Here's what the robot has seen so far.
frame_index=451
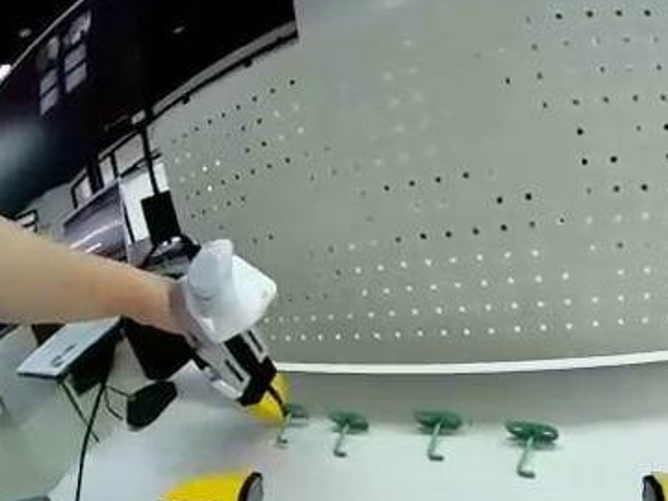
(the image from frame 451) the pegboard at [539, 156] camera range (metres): 0.287
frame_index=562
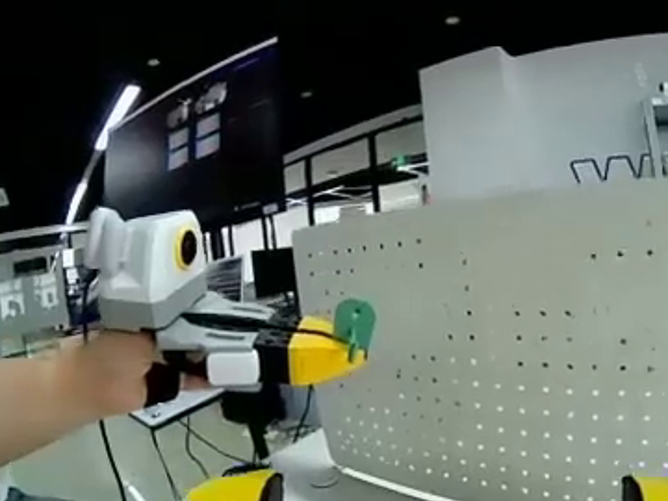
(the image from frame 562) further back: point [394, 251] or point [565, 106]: point [565, 106]
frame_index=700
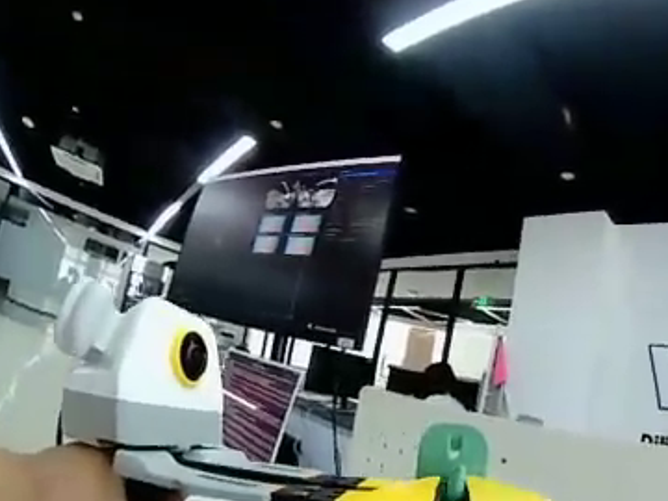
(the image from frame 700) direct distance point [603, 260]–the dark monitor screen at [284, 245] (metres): 2.529
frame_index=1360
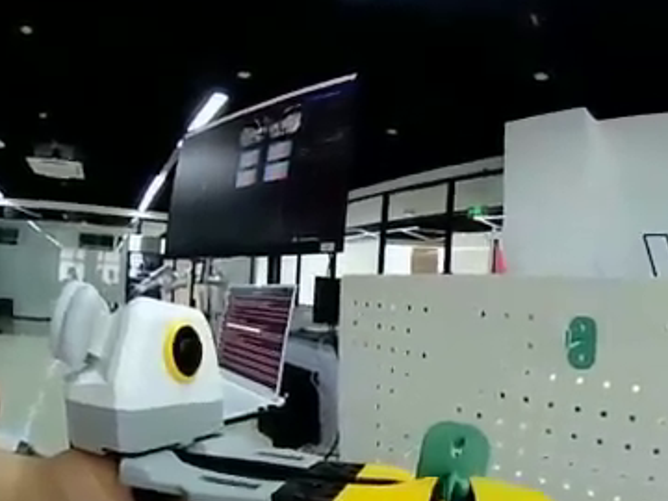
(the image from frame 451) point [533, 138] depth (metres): 0.285
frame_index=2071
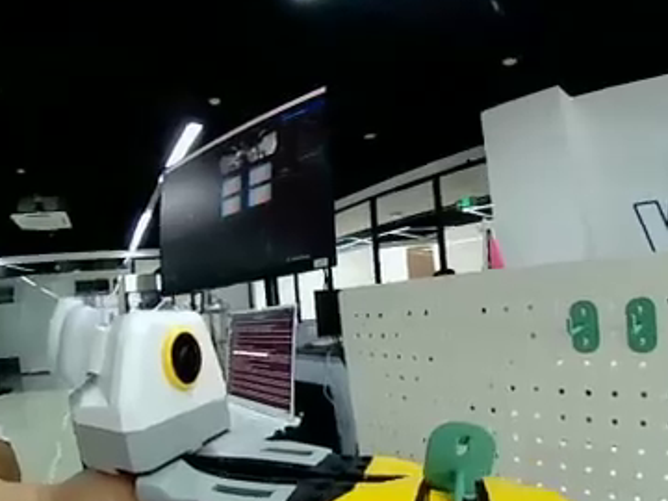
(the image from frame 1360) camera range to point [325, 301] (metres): 2.999
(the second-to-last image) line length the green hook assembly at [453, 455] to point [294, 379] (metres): 2.685
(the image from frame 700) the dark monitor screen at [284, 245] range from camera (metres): 0.775
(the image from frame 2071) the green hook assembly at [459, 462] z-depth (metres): 0.117
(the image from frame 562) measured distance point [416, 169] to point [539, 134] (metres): 1.534
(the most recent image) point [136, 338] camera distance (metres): 0.144
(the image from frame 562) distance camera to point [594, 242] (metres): 0.281
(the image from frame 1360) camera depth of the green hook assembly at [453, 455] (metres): 0.109
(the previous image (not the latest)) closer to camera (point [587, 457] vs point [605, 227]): point [587, 457]
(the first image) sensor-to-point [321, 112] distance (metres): 0.372
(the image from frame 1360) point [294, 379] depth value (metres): 2.645
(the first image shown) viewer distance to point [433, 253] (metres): 0.362
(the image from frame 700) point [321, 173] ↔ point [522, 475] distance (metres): 0.653
